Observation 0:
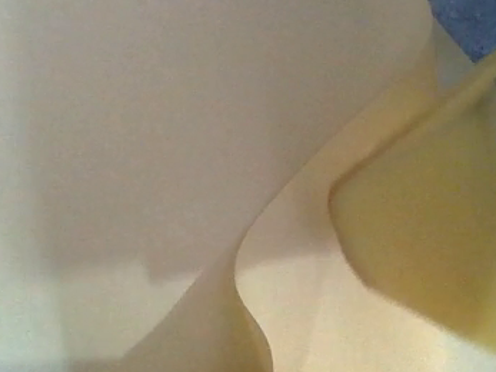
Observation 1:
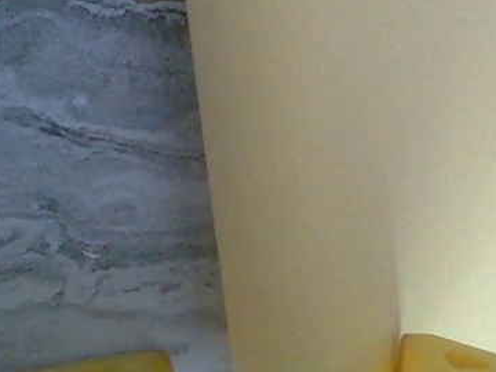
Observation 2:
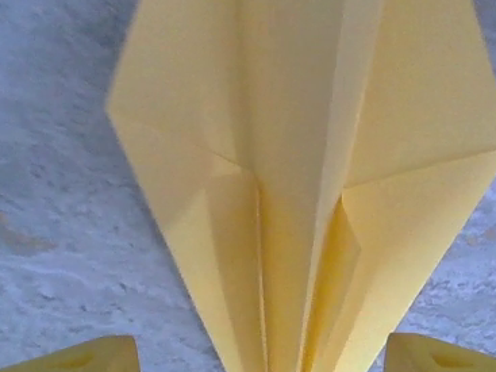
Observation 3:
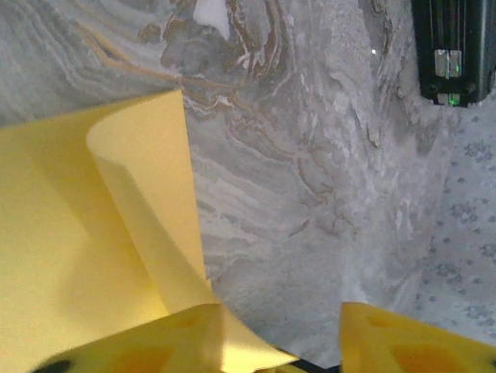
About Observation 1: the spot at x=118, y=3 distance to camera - 6.8 cm
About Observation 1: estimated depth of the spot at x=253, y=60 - 7.5 cm
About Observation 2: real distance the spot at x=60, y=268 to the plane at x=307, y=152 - 8.5 cm
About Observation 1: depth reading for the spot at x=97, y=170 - 7.5 cm
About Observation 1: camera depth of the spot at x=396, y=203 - 9.3 cm
